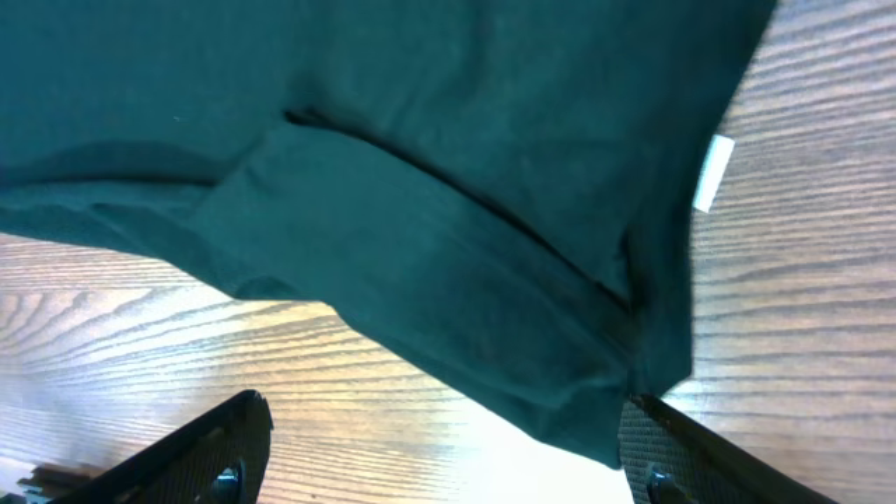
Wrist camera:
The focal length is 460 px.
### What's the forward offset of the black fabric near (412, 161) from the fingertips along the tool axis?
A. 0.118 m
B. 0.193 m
A

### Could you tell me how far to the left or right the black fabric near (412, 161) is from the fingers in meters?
0.014 m left

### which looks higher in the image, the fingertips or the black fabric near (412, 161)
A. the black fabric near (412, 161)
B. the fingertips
A

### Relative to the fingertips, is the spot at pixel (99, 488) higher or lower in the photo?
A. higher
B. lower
B

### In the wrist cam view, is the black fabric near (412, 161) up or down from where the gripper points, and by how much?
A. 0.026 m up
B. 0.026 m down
A

